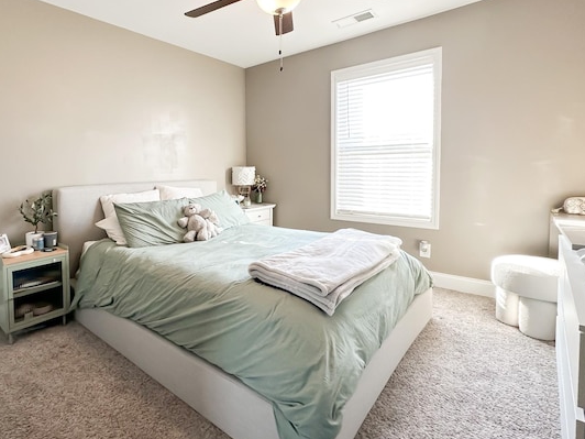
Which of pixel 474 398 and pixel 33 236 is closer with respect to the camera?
pixel 474 398

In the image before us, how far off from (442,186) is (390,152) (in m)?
0.63

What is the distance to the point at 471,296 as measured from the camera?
3.20 metres

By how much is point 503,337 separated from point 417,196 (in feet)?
4.90

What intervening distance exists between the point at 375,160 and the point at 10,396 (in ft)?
11.6

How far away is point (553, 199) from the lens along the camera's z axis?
9.23 feet

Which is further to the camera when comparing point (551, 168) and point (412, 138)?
point (412, 138)

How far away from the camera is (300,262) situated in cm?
172

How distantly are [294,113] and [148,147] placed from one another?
5.91 ft

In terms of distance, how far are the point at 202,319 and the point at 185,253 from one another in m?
0.73

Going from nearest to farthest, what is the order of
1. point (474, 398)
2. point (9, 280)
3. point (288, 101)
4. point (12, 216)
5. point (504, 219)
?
point (474, 398), point (9, 280), point (12, 216), point (504, 219), point (288, 101)

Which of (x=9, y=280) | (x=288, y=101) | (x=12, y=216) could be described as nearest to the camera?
(x=9, y=280)

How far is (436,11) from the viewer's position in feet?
10.3

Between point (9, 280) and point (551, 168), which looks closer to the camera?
point (9, 280)

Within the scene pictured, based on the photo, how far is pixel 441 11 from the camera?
3133mm

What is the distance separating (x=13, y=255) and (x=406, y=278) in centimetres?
276

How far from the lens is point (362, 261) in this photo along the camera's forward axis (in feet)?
6.05

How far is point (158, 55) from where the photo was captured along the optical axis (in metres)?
3.53

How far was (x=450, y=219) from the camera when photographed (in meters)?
3.29

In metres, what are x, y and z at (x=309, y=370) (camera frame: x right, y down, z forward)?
(0.06, 0.57, 1.23)

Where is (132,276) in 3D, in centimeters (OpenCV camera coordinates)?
(-106, 38, 211)

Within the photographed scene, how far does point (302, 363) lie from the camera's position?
1.25 meters

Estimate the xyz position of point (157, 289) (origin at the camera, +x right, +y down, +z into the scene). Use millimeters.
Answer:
(-805, 419, 1905)
